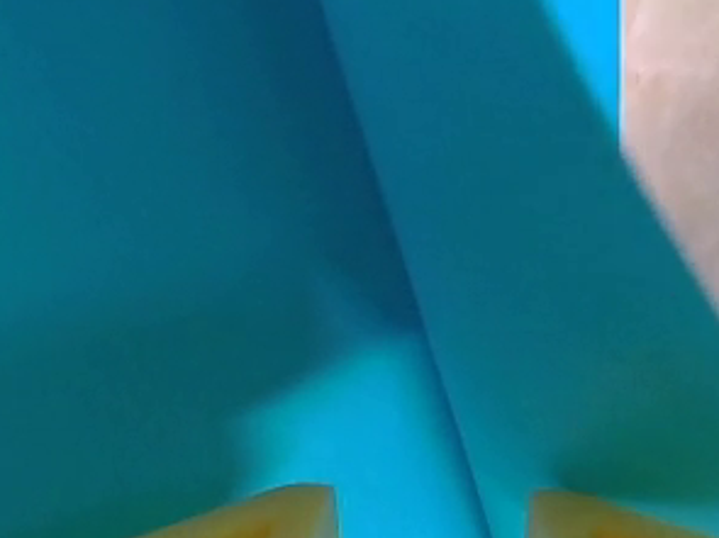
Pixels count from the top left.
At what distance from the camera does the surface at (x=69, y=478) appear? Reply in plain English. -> I'd estimate 89 mm.
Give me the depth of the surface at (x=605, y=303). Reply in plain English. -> Roughly 91 mm from the viewpoint.
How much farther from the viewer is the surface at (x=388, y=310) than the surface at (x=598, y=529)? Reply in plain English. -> The surface at (x=388, y=310) is farther by 26 mm.
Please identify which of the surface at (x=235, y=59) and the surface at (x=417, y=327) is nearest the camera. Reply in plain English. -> The surface at (x=235, y=59) is closer.
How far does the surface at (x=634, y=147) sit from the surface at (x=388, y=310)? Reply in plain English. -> I'd say 51 mm.
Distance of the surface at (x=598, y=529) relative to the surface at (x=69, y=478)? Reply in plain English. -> 47 mm or so.
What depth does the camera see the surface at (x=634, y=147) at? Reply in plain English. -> It's roughly 135 mm from the lens.
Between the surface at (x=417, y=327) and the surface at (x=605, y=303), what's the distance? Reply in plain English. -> Roughly 26 mm in a straight line.
